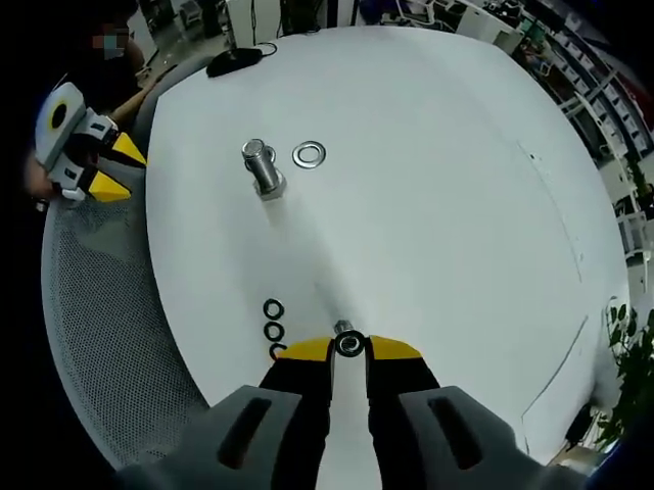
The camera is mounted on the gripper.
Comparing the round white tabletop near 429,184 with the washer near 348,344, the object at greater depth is the round white tabletop.
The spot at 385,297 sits 19.0 centimetres from the camera.
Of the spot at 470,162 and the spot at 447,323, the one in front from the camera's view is the spot at 447,323.
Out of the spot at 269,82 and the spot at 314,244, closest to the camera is the spot at 314,244.
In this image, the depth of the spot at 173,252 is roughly 18.7 centimetres.
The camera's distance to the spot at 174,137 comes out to 22.5 centimetres.
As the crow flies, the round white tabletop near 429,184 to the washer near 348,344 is 18.7 centimetres.
